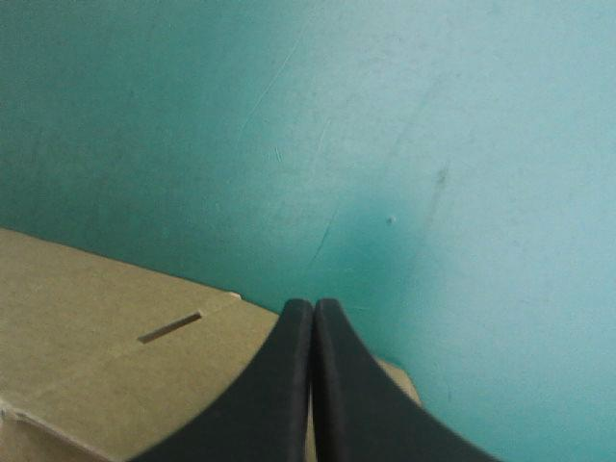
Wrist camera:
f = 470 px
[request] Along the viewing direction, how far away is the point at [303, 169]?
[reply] 28 cm.
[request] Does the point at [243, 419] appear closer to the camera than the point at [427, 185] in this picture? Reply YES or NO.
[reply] YES.
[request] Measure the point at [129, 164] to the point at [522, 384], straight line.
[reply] 26 cm.
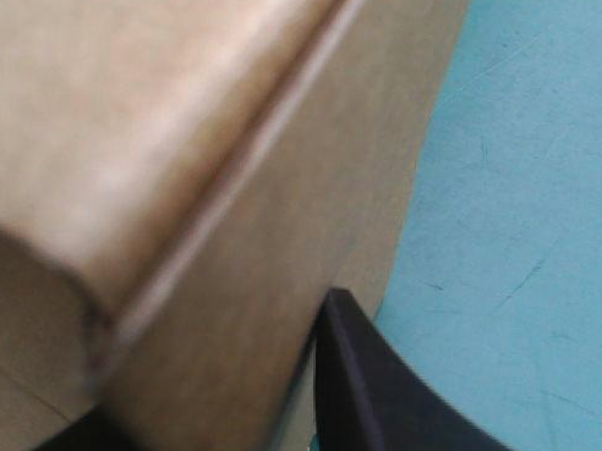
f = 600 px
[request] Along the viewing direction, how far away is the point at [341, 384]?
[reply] 9 cm.
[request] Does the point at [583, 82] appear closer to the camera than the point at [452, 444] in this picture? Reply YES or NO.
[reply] NO.
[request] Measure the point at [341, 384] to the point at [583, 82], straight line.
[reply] 22 cm.
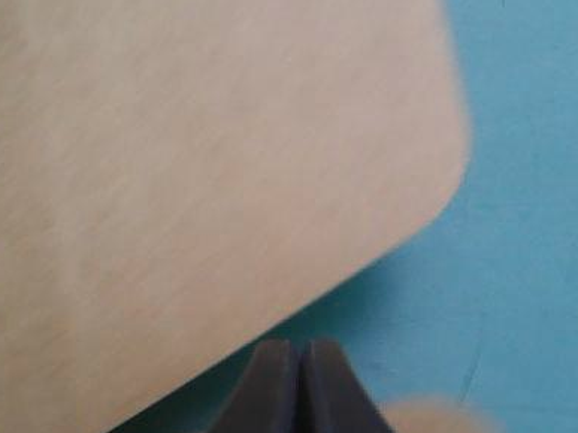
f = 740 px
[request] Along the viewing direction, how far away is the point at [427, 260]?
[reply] 21 cm.
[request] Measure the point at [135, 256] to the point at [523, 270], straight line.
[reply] 11 cm.
